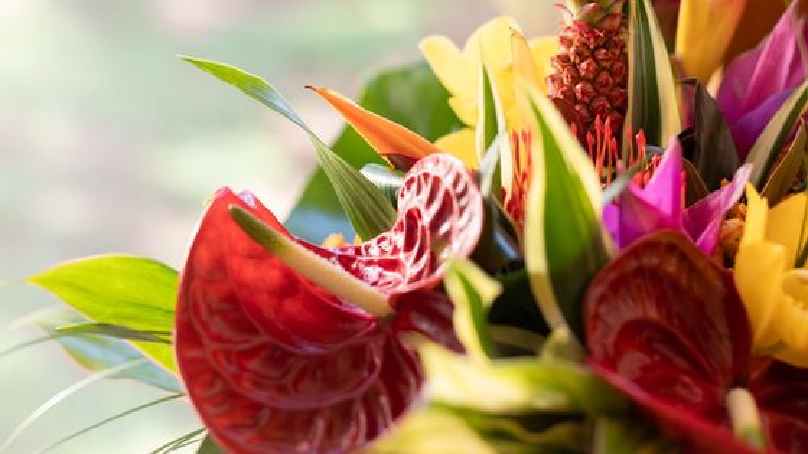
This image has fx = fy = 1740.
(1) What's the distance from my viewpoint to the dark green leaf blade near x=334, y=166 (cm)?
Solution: approx. 81.1 cm
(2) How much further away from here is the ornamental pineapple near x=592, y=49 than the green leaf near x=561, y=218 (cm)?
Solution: approx. 13.9 cm
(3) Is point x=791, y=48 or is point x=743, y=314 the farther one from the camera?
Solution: point x=791, y=48
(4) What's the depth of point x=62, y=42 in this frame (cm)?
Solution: approx. 120.5 cm
